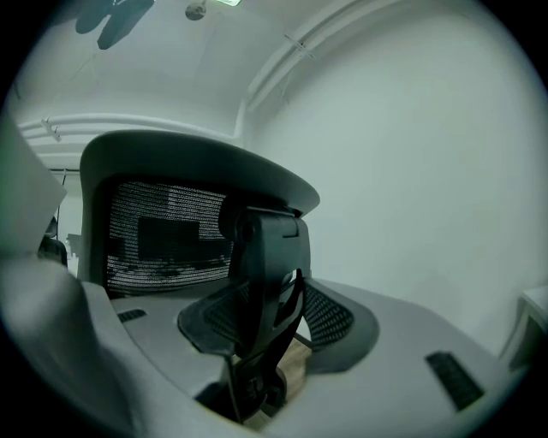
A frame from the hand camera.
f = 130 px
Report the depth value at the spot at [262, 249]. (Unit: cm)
8.8 cm.

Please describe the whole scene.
A fisheye view looks up at a dark chair with a mesh back, which fills much of the middle of the photo. Behind it are a plain pale wall and a white ceiling with pipes running along it. Smooth grey surfaces with small black patches take up the lower part of the view.

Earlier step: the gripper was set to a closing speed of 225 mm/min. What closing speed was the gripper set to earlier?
225 mm/min

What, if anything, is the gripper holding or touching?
I can't see the gripper clearly holding or touching anything.

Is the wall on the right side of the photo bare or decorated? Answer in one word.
Bare

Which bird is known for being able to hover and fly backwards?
The hummingbird

